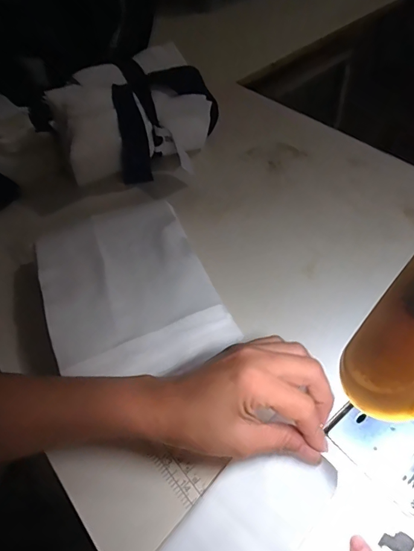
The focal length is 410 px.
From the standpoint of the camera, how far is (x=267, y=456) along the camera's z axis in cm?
31.0

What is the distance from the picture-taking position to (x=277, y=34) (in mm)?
1071

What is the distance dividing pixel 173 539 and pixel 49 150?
502 millimetres

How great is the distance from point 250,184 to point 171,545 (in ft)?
1.372

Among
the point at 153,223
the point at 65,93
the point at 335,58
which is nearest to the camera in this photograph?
the point at 153,223

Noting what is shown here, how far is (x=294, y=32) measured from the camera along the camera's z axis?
110.3cm

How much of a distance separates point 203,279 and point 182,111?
0.267 m

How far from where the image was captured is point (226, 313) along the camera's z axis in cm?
37.2

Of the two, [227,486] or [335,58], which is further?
[335,58]

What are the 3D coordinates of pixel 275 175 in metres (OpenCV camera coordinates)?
(0.094, -0.137, 0.562)

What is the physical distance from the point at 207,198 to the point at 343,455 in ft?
1.104

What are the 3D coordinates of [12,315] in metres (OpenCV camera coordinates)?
(-0.212, 0.044, 0.448)

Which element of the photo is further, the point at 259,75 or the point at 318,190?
the point at 259,75

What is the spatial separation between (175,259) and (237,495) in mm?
215

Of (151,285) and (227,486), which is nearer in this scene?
(227,486)

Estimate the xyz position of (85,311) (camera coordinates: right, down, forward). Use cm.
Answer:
(-11.1, 3.3, 37.5)

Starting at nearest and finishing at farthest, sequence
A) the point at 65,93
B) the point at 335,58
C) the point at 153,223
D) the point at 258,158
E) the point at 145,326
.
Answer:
the point at 145,326
the point at 153,223
the point at 65,93
the point at 258,158
the point at 335,58

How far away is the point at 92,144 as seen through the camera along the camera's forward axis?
0.506 metres

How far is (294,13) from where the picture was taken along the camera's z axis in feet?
3.688

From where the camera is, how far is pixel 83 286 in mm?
397

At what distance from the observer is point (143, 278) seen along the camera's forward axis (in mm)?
399

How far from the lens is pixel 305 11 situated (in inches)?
44.69

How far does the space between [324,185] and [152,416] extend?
38.4cm
